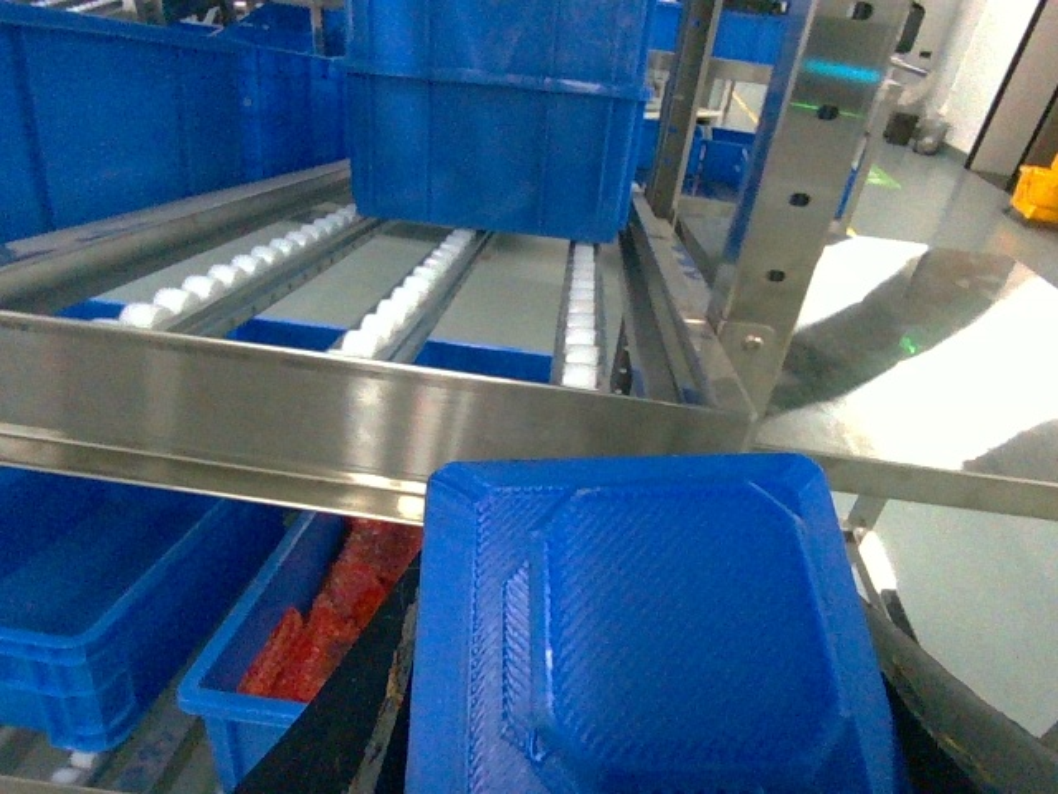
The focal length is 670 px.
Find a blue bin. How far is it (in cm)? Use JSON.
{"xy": [640, 624], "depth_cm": 6.3}
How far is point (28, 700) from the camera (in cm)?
66.7
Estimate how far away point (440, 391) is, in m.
0.343
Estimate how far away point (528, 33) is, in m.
0.689
